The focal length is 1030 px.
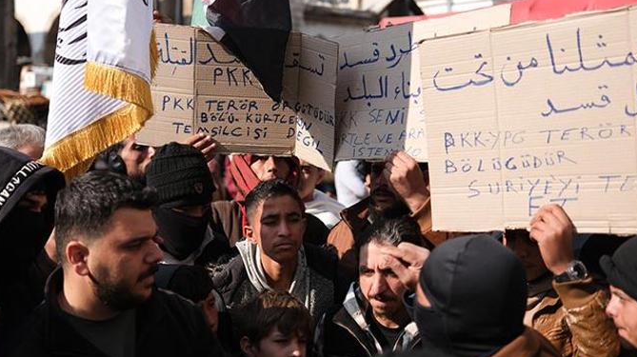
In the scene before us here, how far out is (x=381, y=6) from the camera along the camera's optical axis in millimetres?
38647

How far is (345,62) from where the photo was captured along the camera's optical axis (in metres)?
5.08

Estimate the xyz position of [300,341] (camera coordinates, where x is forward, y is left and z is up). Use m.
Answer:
(4.20, 0.07, -0.67)

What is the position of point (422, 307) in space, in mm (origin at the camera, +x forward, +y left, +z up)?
(2964, -299, -370)

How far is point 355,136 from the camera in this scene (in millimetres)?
4967

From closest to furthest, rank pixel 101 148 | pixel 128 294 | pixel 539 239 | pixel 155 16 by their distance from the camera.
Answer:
pixel 128 294, pixel 539 239, pixel 101 148, pixel 155 16

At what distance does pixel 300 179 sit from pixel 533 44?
273 cm

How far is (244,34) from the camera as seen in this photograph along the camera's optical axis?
4.95 meters

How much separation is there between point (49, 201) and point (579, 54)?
78.6 inches

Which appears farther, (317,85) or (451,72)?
(317,85)

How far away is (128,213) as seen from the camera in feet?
10.4

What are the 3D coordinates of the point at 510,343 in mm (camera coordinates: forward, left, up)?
(2868, -536, -459)

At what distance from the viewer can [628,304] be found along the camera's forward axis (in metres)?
3.15

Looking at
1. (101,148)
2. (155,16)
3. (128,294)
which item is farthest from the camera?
(155,16)

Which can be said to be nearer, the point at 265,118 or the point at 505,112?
the point at 505,112

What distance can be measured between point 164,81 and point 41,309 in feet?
7.01

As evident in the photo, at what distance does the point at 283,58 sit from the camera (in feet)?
16.3

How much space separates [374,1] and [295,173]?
118 ft

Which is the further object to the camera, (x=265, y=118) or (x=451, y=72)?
(x=265, y=118)

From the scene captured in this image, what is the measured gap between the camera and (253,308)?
4224 mm

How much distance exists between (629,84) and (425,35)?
1263 mm

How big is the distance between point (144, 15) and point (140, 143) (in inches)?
28.7

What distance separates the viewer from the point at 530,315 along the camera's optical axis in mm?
4062
